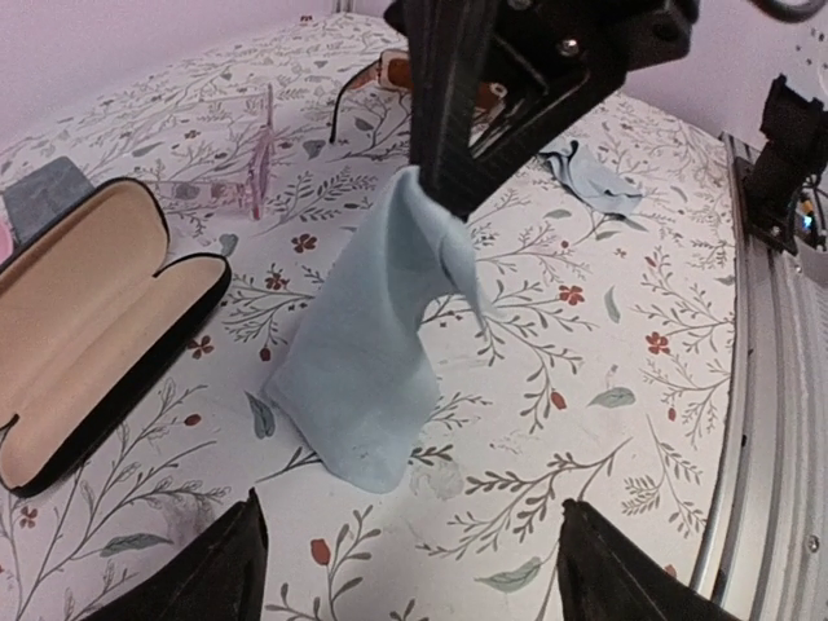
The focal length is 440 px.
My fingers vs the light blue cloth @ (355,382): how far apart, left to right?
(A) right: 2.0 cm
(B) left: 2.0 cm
B
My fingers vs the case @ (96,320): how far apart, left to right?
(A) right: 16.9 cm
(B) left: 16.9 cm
B
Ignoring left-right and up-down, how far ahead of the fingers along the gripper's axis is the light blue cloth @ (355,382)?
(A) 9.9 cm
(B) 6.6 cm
B
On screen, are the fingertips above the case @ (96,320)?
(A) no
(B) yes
A
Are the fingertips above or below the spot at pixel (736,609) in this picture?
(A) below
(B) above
B
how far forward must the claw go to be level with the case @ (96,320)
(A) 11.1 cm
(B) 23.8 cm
A
